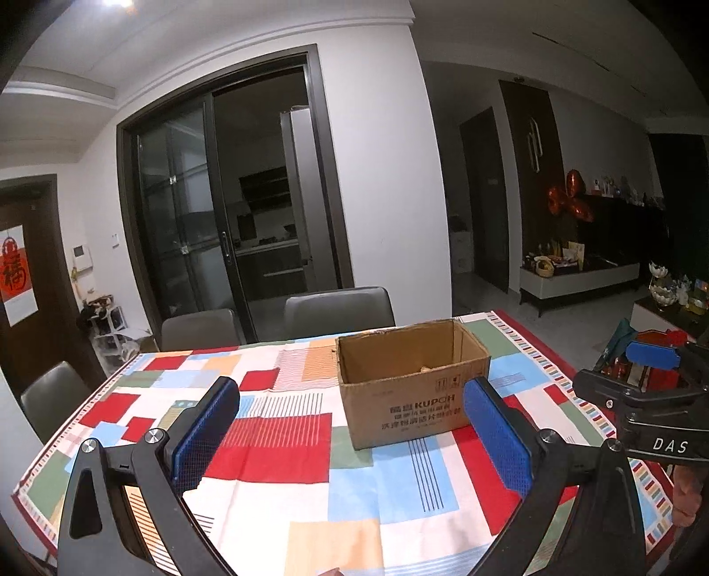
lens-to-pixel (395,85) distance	117 centimetres
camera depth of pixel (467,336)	45 centimetres
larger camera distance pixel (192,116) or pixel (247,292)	pixel (247,292)
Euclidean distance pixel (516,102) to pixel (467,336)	273 centimetres
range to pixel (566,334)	172 centimetres
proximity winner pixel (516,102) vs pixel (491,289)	pixel (516,102)
